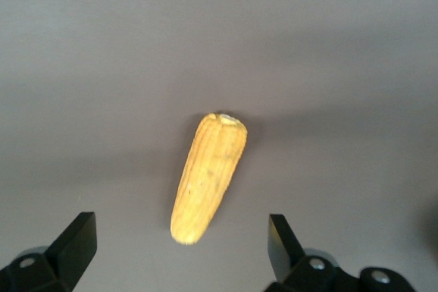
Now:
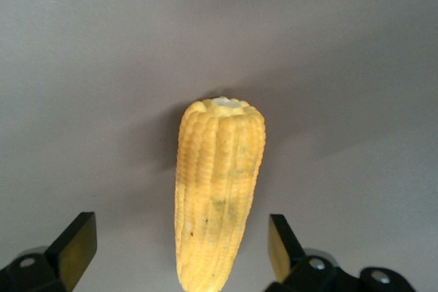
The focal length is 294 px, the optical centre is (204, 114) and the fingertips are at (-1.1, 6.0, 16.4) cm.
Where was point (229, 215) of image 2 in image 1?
[215, 183]
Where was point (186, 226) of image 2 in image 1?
[187, 186]
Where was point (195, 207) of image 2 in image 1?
[196, 173]
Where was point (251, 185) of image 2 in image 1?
[232, 168]
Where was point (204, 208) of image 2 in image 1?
[201, 175]
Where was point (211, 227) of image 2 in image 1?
[203, 189]
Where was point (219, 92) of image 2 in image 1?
[224, 112]
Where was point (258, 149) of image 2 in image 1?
[240, 147]
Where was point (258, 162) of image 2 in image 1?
[239, 156]
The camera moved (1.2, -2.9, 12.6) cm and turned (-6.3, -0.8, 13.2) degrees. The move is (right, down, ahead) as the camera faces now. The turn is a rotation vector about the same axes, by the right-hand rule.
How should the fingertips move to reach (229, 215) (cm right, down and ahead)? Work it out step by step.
In image 1: (215, 183)
Lens distortion: small
Without the rotation = (215, 183) rotated by (6.3, 0.8, -13.2) degrees = (230, 145)
Parallax in y = 145 − 215 = -70 px
Pixels from centre = 145 − 114 = 31 px
Depth = (focal length × move down − pixels from centre × move ahead) ÷ parallax = (294 × (-2.9) − 31 × 12.6) ÷ (-70) = (-852.6 − 390.6) ÷ (-70) = -1243.2 ÷ (-70) = 17.8 cm
Right of the camera = (x − centre x) × depth ÷ focal length = (229 − 204) × 17.8 ÷ 294 = 1.5 cm
Down from the camera = (y − centre y) × depth ÷ focal length = (215 − 114) × 17.8 ÷ 294 = 6.1 cm
From the fingertips = (right, down, depth) − fingertips = (1.5, 6.1, 17.8) − (-1.1, 6.0, 16.4) = (2.6, 0.1, 1.4) cm
Between the fingers? maybe
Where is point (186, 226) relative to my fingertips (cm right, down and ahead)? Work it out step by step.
In image 1: (187, 186)
Lens distortion: small
Without the rotation = (187, 186) rotated by (6.3, 0.8, -13.2) degrees = (204, 154)
Parallax in y = 154 − 226 = -72 px
Pixels from centre = 154 − 114 = 40 px
Depth = (focal length × move down − pixels from centre × move ahead) ÷ parallax = (294 × (-2.9) − 40 × 12.6) ÷ (-72) = (-852.6 − 504) ÷ (-72) = -1356.6 ÷ (-72) = 18.8 cm
Right of the camera = (x − centre x) × depth ÷ focal length = (186 − 204) × 18.8 ÷ 294 = -1.2 cm
Down from the camera = (y − centre y) × depth ÷ focal length = (226 − 114) × 18.8 ÷ 294 = 7.2 cm
From the fingertips = (right, down, depth) − fingertips = (-1.2, 7.2, 18.8) − (-1.1, 6.0, 16.4) = (-0.1, 1.2, 2.4) cm
Between the fingers? no
